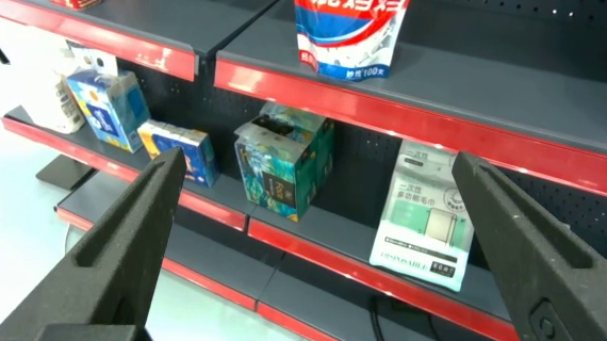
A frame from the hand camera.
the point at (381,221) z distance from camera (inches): 26.8
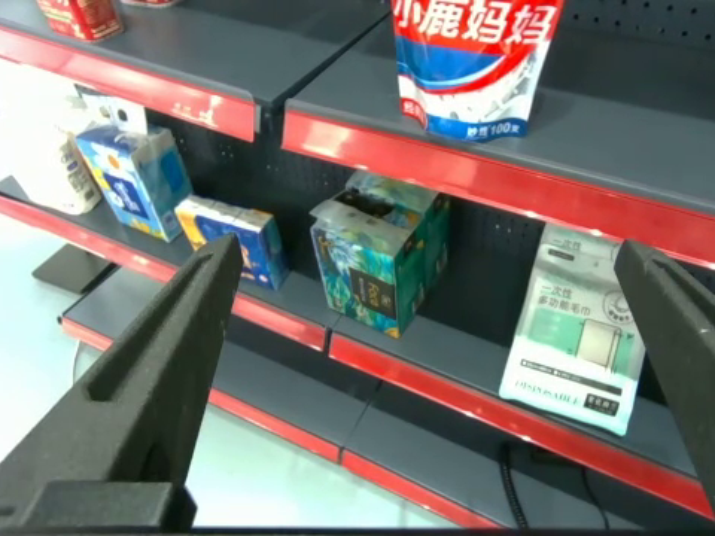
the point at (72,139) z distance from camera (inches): 35.3
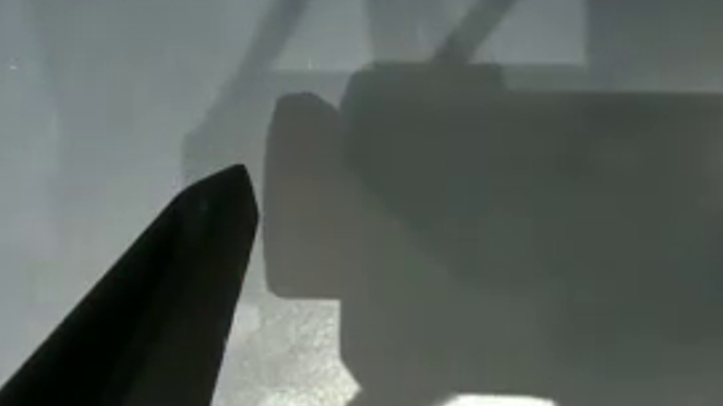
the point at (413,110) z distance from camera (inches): 5.7
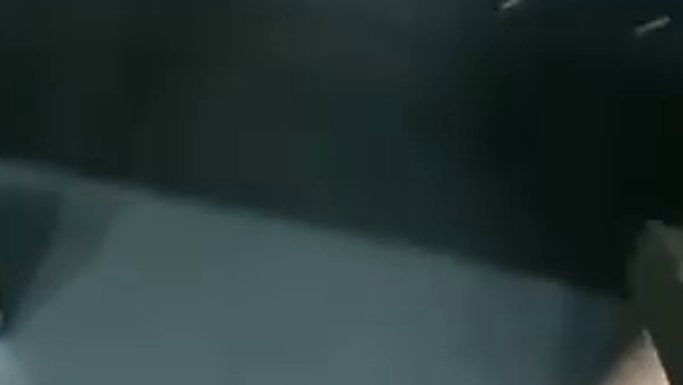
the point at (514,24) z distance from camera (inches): 20.0
